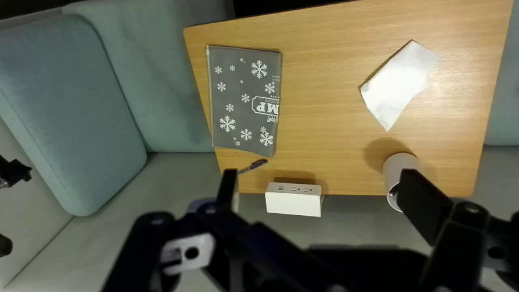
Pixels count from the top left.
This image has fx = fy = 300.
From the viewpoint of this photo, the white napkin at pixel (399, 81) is 63.6 cm away.
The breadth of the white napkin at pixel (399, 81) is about 9.7 cm.
